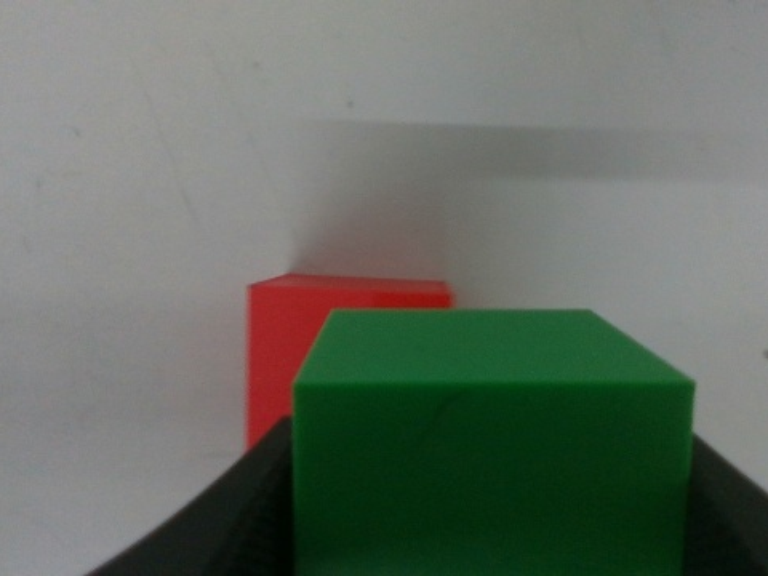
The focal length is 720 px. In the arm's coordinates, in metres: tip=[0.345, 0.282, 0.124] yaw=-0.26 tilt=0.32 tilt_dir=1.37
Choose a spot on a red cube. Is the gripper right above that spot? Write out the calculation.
Red cube: at (277, 349)
Spot straight below the gripper: (473, 479)
Offset right in the picture ≈ -0.050 m
Offset up in the picture ≈ 0.012 m
Picture right, in the arm's axes = (cos(yaw), sin(yaw)) = (cos(-0.26), sin(-0.26)) = (0.966, -0.257)
Picture up, in the arm's axes = (-sin(yaw), cos(yaw)) = (0.257, 0.966)
Move = offset right × picture right + offset up × picture up = -0.050 × (0.966, -0.257) + 0.012 × (0.257, 0.966) = (-0.045, 0.024) m
Target = tip + move = (0.345, 0.282) + (-0.045, 0.024) = (0.300, 0.306) m
Distance to move = √((-0.045)² + 0.024²) = 0.051 m
Lined up (within 0.02 m)? 0.051 ≥ 0.02, so no
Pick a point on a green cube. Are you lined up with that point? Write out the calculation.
Green cube: at (490, 436)
Spot straight below the gripper: (473, 479)
Offset right in the picture ≈ 0.001 m
Offset up in the picture ≈ 0.013 m
Picture right, in the arm's axes = (cos(yaw), sin(yaw)) = (cos(-0.26), sin(-0.26)) = (0.966, -0.257)
Picture up, in the arm's axes = (-sin(yaw), cos(yaw)) = (0.257, 0.966)
Move = offset right × picture right + offset up × picture up = 0.001 × (0.966, -0.257) + 0.013 × (0.257, 0.966) = (0.004, 0.012) m
Target = tip + move = (0.345, 0.282) + (0.004, 0.012) = (0.349, 0.294) m
Distance to move = √(0.004² + 0.012²) = 0.013 m
Lined up (within 0.02 m)? 0.013 < 0.02, so yes
